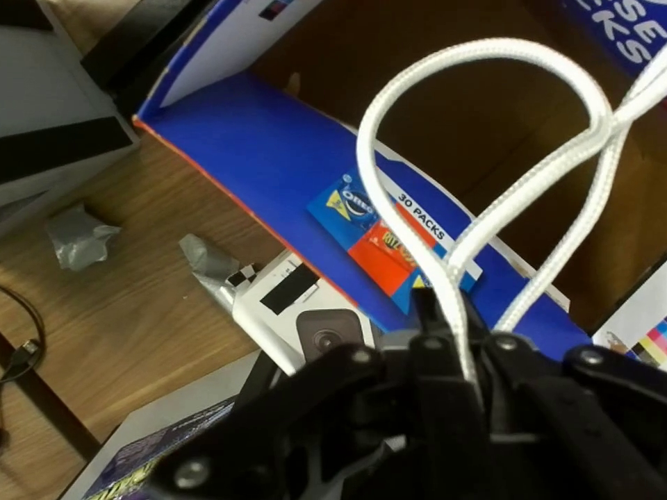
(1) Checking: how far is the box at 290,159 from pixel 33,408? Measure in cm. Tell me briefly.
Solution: Approximately 52.1 cm.
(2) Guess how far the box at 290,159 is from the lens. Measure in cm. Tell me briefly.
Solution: I'd say 22.9 cm.
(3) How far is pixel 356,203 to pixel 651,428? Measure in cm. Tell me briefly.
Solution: I'd say 14.8 cm.
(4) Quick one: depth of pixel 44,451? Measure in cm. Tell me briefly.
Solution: 60.2 cm from the camera.
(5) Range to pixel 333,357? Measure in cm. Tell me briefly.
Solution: Approximately 11.9 cm.
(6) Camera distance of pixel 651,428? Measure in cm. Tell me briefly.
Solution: Looks like 10.7 cm.
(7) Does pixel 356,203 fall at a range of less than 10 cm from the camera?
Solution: no
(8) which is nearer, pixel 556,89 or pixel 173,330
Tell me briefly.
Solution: The nearer one is pixel 556,89.
